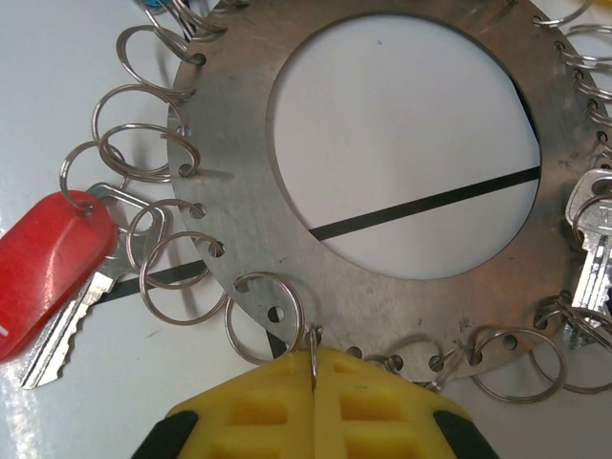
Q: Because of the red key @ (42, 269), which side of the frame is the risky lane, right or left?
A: left
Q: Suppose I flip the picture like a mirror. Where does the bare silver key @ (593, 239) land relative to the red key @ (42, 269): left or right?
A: left
